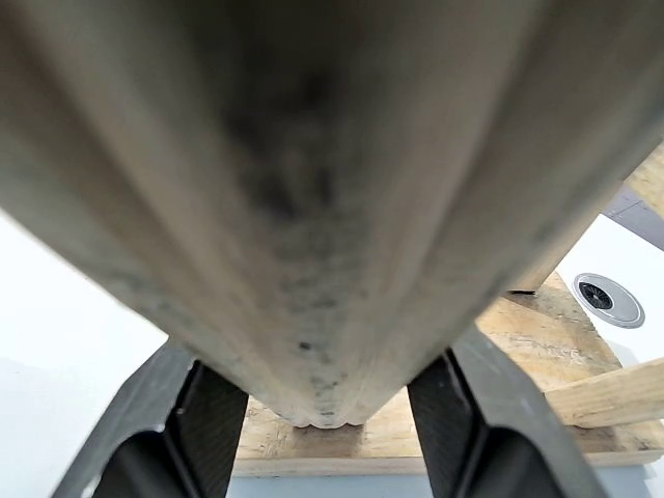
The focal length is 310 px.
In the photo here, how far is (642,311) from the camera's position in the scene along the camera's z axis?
235mm

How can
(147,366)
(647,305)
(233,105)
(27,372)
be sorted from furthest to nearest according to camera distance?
(647,305) → (27,372) → (147,366) → (233,105)

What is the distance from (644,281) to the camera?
25.7 centimetres

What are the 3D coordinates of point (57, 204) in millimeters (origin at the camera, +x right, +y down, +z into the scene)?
(-30, -7, 34)

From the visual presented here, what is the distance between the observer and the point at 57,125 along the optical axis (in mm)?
30

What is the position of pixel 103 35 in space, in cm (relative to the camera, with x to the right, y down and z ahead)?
(-1.9, -1.9, 2.6)

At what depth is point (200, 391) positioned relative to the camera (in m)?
0.063

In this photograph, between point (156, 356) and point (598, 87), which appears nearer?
point (598, 87)

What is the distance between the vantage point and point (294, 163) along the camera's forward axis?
0.103ft

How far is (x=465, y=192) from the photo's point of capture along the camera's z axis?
3.6 centimetres

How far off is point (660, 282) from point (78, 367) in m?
0.421

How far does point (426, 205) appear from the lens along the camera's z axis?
3.7 centimetres

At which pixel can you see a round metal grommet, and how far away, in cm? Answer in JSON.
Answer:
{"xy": [602, 297], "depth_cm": 24.1}

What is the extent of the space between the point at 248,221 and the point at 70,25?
0.072ft

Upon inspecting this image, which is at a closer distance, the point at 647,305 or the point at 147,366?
the point at 147,366

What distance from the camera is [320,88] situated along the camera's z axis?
0.027 metres

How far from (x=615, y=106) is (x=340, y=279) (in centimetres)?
3.4
